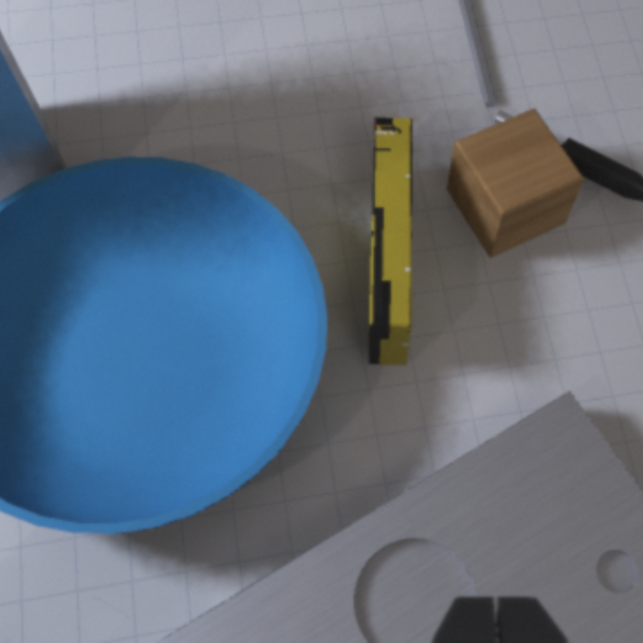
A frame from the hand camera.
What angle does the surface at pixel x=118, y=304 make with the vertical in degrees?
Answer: 90
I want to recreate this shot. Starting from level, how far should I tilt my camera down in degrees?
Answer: 66
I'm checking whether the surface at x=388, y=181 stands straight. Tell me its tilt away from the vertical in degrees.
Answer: 90
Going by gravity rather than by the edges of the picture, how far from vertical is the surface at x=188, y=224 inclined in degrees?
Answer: 46
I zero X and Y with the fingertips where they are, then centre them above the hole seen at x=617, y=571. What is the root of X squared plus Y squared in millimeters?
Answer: 66
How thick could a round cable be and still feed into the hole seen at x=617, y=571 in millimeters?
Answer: 13
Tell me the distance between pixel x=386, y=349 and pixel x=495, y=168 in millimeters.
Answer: 75
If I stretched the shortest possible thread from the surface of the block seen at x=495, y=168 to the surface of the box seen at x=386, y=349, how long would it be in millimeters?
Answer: 15
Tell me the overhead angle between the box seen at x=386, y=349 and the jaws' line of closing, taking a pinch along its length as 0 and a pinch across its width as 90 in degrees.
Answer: 90
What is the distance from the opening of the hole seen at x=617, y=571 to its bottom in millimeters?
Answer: 3
